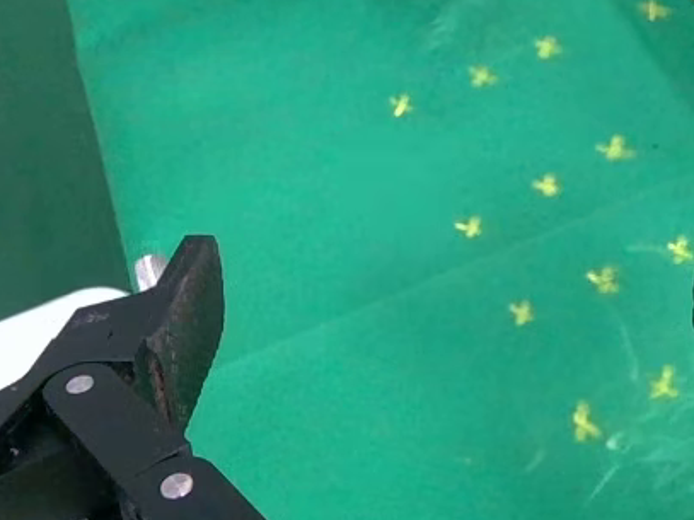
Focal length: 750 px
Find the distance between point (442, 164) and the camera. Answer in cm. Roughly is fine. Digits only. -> 42
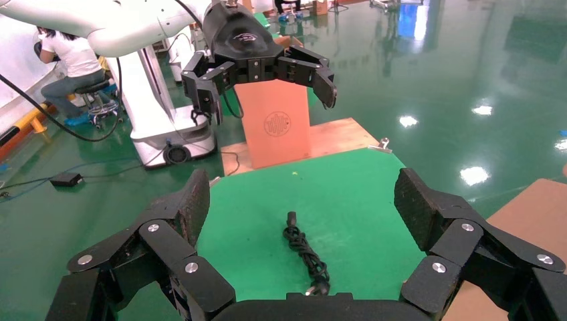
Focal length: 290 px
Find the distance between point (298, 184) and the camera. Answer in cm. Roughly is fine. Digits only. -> 81
